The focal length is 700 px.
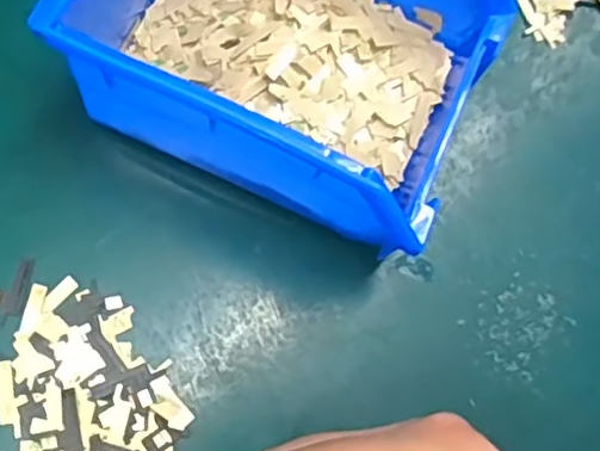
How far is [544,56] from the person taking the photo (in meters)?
0.319

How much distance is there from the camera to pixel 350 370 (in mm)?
258

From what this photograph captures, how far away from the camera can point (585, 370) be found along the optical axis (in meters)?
0.279

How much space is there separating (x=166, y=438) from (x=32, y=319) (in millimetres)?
64

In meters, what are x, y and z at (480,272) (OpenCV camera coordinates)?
(0.067, 0.018, 0.282)

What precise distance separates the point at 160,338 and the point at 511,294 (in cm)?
13.4

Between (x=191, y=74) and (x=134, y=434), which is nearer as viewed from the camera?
(x=134, y=434)

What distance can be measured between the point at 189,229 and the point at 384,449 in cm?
12.3

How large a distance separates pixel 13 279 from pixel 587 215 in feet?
0.736

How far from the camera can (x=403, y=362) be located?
0.264 m

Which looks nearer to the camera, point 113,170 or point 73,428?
point 73,428

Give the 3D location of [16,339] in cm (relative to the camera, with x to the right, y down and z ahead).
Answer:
(-10.1, 4.1, 23.6)

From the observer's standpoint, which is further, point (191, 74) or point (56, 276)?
point (191, 74)

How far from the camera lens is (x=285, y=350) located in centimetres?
25.6

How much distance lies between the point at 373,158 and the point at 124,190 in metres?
0.094

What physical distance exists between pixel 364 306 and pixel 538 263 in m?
0.071

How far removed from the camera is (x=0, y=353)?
0.233 m

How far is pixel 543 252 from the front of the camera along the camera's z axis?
0.948ft

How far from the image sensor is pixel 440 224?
0.286 metres

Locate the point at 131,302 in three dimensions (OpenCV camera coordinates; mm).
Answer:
(-63, 29, 251)

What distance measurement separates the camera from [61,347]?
9.37 inches
